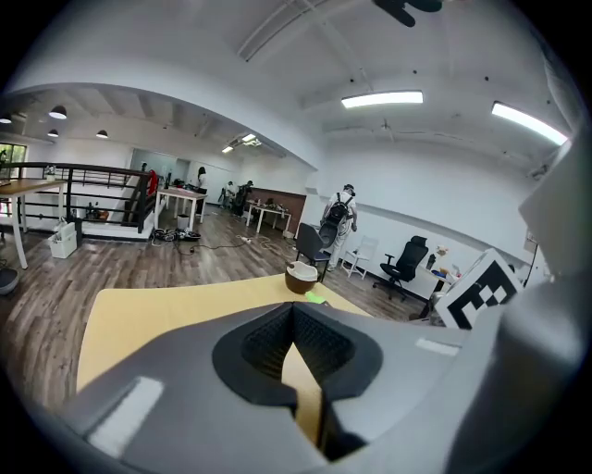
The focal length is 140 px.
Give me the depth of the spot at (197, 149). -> about 4.64 m
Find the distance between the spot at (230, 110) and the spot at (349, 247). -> about 3.92 m
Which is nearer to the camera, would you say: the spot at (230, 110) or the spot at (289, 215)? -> the spot at (230, 110)
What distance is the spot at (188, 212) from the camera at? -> about 3.92 m
